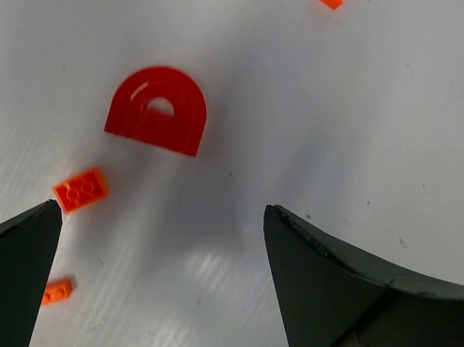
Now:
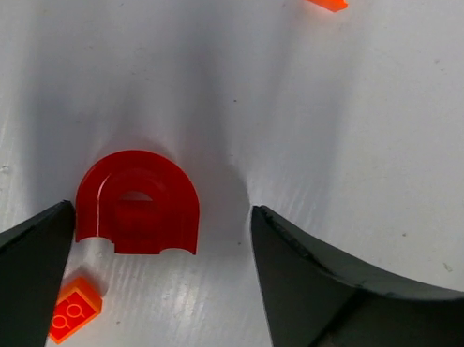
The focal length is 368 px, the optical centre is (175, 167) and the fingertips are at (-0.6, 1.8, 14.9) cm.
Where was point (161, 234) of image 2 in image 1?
[171, 136]
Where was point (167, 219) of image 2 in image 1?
[178, 125]
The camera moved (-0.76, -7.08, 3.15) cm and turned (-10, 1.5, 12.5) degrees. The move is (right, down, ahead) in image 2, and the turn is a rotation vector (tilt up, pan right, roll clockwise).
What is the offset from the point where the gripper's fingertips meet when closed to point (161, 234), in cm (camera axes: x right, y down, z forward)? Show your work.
In image 1: (171, 136)
Lens distortion: small
Corrected for the turn = (171, 136) rotated by (10, -1.5, -12.5) degrees = (147, 73)
Parallax in y = 73 − 234 = -161 px
Pixels from centre = 73 − 167 = -94 px
Depth = (focal length × move down − pixels from centre × move ahead) ÷ parallax = (368 × (-7.08) − (-94) × 3.15) ÷ (-161) = (-2605.44 − (-296.1)) ÷ (-161) = -2309.34 ÷ (-161) = 14.3 cm
Right of the camera = (x − centre x) × depth ÷ focal length = (161 − 175) × 14.3 ÷ 368 = -0.5 cm
Down from the camera = (y − centre y) × depth ÷ focal length = (234 − 167) × 14.3 ÷ 368 = 2.6 cm
From the fingertips = (right, down, depth) − fingertips = (-0.5, 2.6, 14.3) − (-0.6, 1.8, 14.9) = (0.1, 0.8, -0.6) cm
Between the fingers? yes
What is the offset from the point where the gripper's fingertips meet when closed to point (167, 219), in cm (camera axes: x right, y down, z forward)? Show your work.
In image 1: (178, 125)
Lens distortion: small
Corrected for the turn = (178, 125) rotated by (10, -1.5, -12.5) degrees = (152, 60)
Parallax in y = 60 − 219 = -159 px
Pixels from centre = 60 − 167 = -107 px
Depth = (focal length × move down − pixels from centre × move ahead) ÷ parallax = (368 × (-7.08) − (-107) × 3.15) ÷ (-159) = (-2605.44 − (-337.05)) ÷ (-159) = -2268.39 ÷ (-159) = 14.3 cm
Right of the camera = (x − centre x) × depth ÷ focal length = (167 − 175) × 14.3 ÷ 368 = -0.3 cm
Down from the camera = (y − centre y) × depth ÷ focal length = (219 − 167) × 14.3 ÷ 368 = 2.0 cm
From the fingertips = (right, down, depth) − fingertips = (-0.3, 2.0, 14.3) − (-0.6, 1.8, 14.9) = (0.3, 0.2, -0.6) cm
Between the fingers? yes
